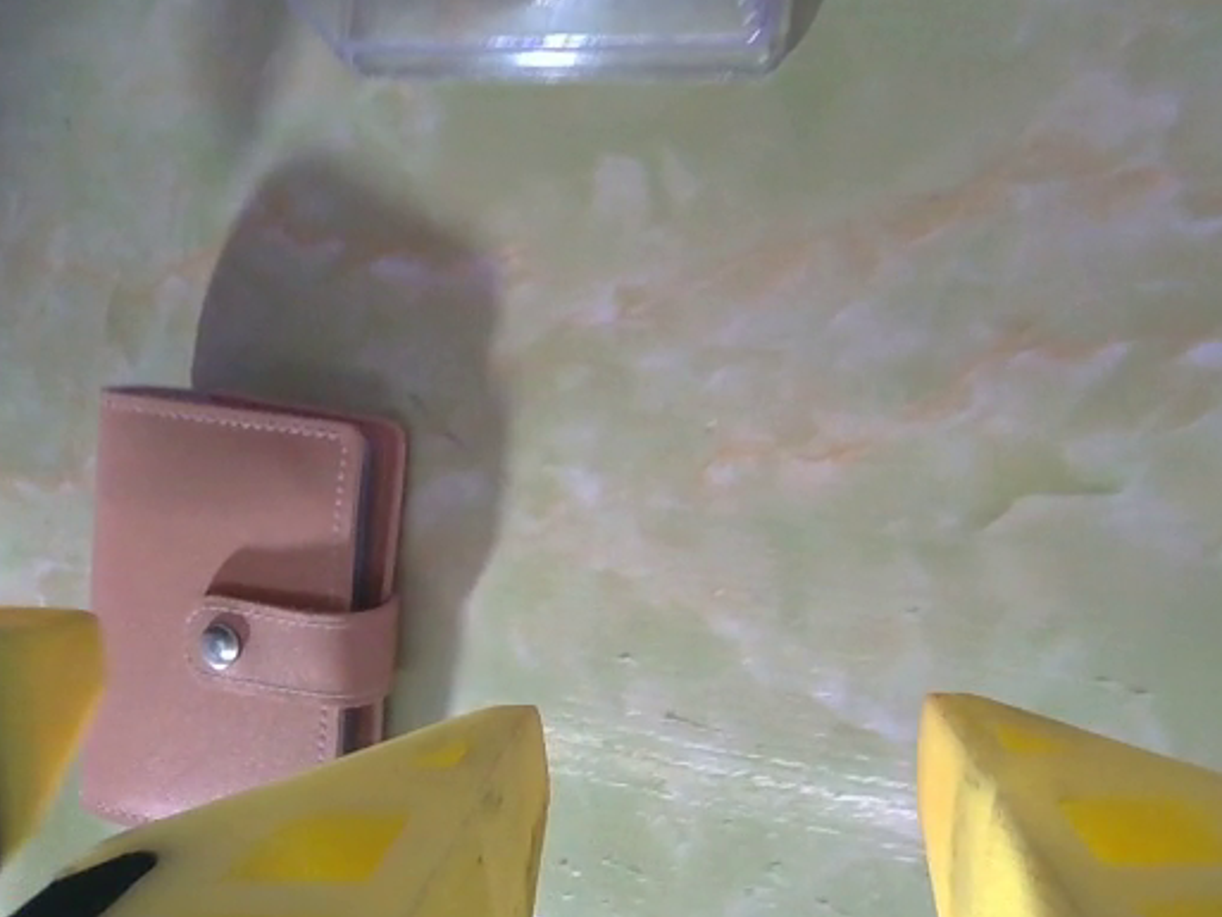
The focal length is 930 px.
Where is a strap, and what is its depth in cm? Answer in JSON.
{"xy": [322, 656], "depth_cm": 20.3}
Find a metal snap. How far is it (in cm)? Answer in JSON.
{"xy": [217, 644], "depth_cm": 20.5}
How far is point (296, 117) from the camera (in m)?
0.23
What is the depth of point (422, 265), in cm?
21.7
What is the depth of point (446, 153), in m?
0.21
